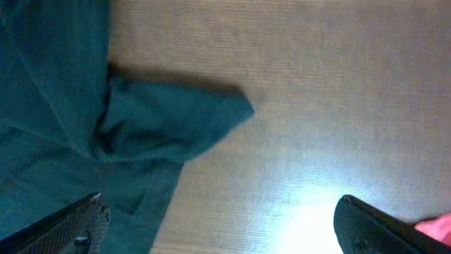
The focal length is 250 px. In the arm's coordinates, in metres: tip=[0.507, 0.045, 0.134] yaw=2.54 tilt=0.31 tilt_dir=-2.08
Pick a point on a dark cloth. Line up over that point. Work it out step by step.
Dark cloth: pixel (85, 133)
Spot straight below the gripper: (225, 135)
Gap right in the picture ≈ -0.127 m
Gap up in the picture ≈ 0.003 m
Picture right, in the arm's axes = (cos(yaw), sin(yaw)) = (cos(2.54), sin(2.54)) = (-0.824, 0.566)
Picture up, in the arm's axes = (-sin(yaw), cos(yaw)) = (-0.566, -0.824)
Move = gap right × picture right + gap up × picture up = -0.127 × (-0.824, 0.566) + 0.003 × (-0.566, -0.824) = (0.103, -0.074) m
Target = tip + move = (0.507, 0.045) + (0.103, -0.074) = (0.610, -0.029) m
Length of the move = √(0.103² + (-0.074)²) = 0.127 m
Lined up before the move (within 0.02 m)? 0.127 ≥ 0.02, so no
